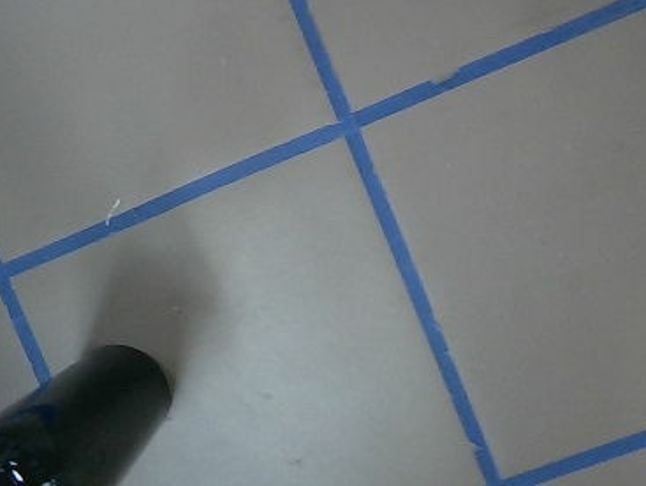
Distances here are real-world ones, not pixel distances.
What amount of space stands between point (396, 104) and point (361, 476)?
0.753ft

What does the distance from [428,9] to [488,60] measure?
45 mm

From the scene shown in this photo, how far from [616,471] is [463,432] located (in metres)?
0.093

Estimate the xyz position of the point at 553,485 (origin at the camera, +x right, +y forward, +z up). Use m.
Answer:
(0.139, 0.501, -0.146)

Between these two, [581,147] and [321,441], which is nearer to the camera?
[581,147]

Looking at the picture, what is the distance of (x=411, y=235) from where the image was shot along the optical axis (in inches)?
19.12

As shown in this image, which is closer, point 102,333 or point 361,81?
point 361,81

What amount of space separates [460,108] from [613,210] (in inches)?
4.17

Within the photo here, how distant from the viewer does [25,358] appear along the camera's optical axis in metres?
0.520

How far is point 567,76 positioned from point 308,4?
0.506ft

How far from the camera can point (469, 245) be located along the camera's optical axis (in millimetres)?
484

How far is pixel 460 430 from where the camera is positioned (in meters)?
0.501

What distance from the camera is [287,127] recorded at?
482mm

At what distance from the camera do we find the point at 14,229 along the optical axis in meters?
0.507

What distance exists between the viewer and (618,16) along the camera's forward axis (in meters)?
0.457

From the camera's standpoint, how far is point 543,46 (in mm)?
463

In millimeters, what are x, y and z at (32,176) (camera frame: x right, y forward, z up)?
(-181, 501, 41)

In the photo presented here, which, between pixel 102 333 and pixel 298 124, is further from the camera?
pixel 102 333

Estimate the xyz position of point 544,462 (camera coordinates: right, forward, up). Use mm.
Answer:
(134, 500, -132)

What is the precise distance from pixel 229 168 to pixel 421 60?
0.427 feet

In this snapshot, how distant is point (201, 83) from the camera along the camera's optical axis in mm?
483
